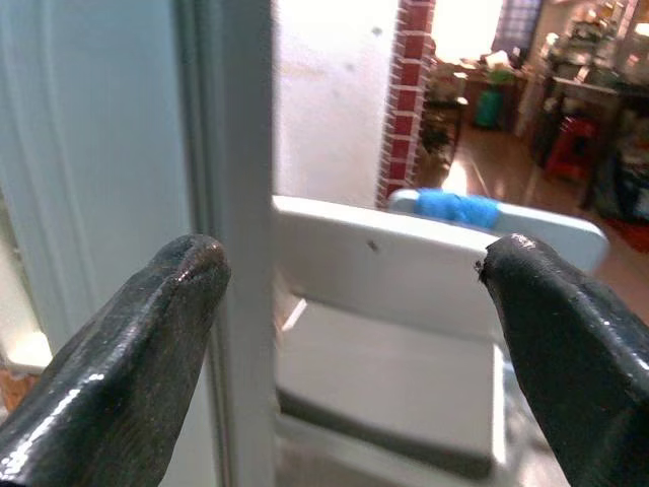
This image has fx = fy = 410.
Prompt: Does the spot at pixel 158,404 fall at a range of less than 50 mm from the camera? Answer in JSON.
Response: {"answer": false}

Prompt: Does the spot at pixel 372,234 appear closer to the camera than the spot at pixel 394,54 in this picture? Answer in JSON.
Response: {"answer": true}

Prompt: Tell me the distance from the viewpoint to the spot at pixel 122,363. I need it in millimetres. Answer in JSON.
Response: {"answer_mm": 58}

Prompt: What depth would a depth sensor at the camera report for the spot at pixel 207,247? I need it in millimetres. Answer in JSON.
Response: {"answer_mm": 90}

